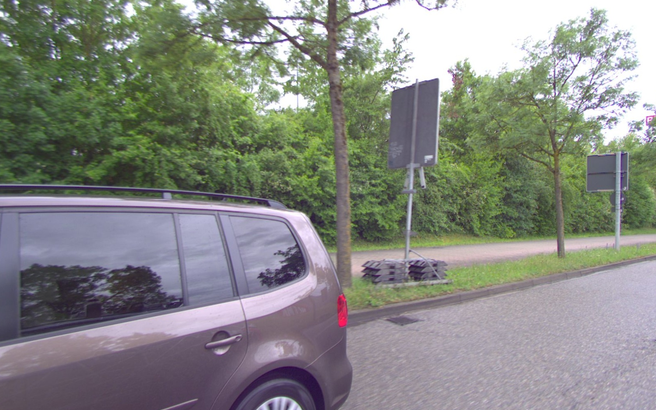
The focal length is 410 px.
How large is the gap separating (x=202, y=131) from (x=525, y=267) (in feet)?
33.2

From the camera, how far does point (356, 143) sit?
17922 millimetres

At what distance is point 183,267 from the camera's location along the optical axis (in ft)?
10.1

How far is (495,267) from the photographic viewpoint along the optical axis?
10.5 m

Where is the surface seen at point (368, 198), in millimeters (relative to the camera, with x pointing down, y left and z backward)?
(-249, -1746, -17401)

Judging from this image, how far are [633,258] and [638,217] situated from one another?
32.5 meters

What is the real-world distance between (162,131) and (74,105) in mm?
2174

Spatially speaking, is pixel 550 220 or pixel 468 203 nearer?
pixel 468 203

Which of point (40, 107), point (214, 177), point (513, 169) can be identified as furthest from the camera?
point (513, 169)

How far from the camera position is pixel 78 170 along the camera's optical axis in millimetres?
11077

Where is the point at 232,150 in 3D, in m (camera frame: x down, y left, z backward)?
(-1.75, 3.17, -13.77)

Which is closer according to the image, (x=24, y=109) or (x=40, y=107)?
(x=24, y=109)

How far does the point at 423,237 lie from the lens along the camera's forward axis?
20.8 meters

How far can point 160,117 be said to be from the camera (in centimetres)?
1240

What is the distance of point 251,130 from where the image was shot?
583 inches

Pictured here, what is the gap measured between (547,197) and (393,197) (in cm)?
1465

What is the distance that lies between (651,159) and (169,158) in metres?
29.0

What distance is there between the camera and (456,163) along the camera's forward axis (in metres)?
22.0

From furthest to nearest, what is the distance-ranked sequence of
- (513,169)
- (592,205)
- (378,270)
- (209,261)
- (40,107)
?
(592,205) → (513,169) → (40,107) → (378,270) → (209,261)

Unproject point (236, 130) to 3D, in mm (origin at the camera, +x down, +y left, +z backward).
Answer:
(-2504, 3229, -14546)

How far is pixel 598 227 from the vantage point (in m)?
33.7

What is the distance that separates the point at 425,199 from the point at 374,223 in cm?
464

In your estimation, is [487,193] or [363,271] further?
[487,193]
